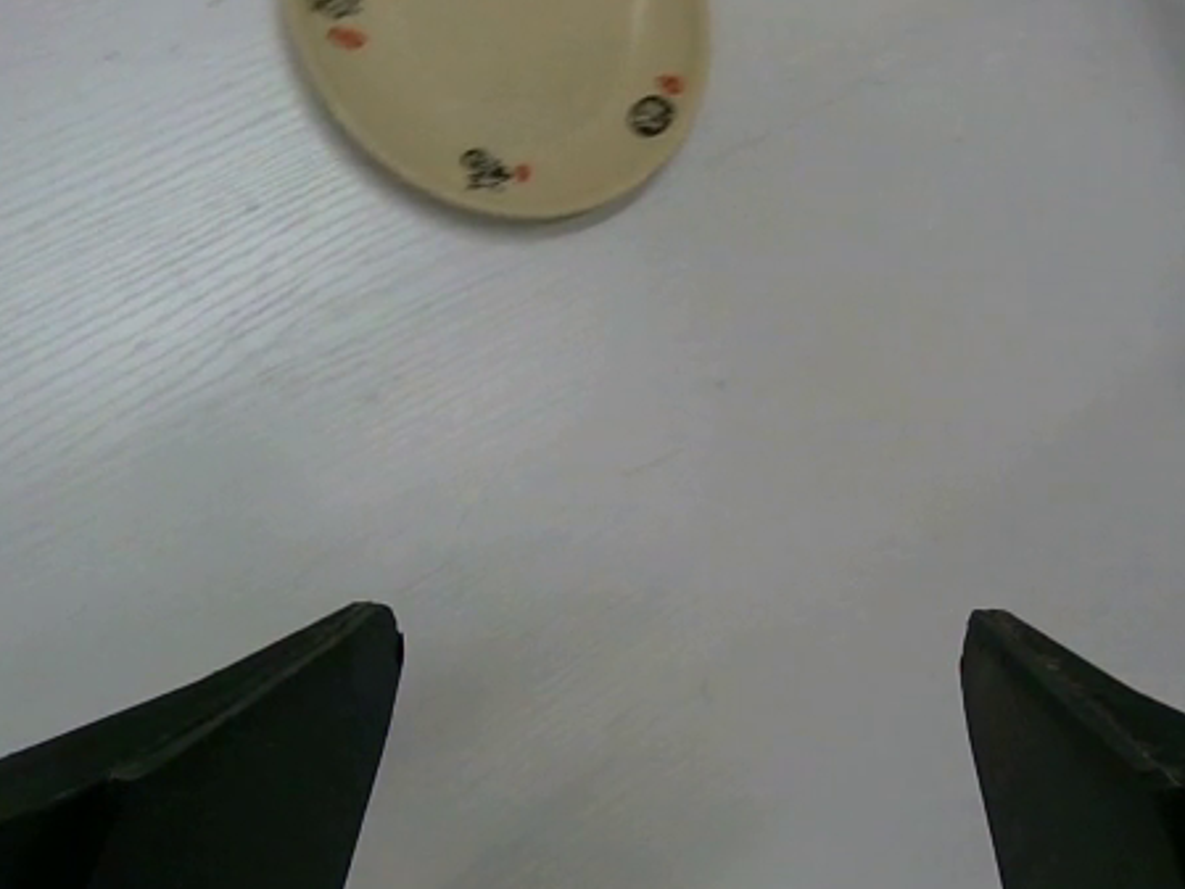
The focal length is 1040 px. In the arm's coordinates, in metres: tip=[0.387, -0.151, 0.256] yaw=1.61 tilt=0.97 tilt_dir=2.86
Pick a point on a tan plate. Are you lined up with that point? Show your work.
Tan plate: pixel (500, 27)
Where the gripper would land if lowered vertically: (416, 571)
Offset right in the image ≈ 0.026 m
Offset up in the image ≈ 0.198 m
Image right, in the arm's axes = (cos(yaw), sin(yaw)) = (cos(1.61), sin(1.61)) = (-0.039, 0.999)
Image up, in the arm's axes = (-sin(yaw), cos(yaw)) = (-0.999, -0.039)
Move = offset right × image right + offset up × image up = 0.026 × (-0.039, 0.999) + 0.198 × (-0.999, -0.039) = (-0.199, 0.018) m
Goal = tip + move = (0.387, -0.151) + (-0.199, 0.018) = (0.188, -0.133) m
Distance to move = √((-0.199)² + 0.018²) = 0.200 m
Lined up (within 0.02 m)? 0.200 ≥ 0.02, so no
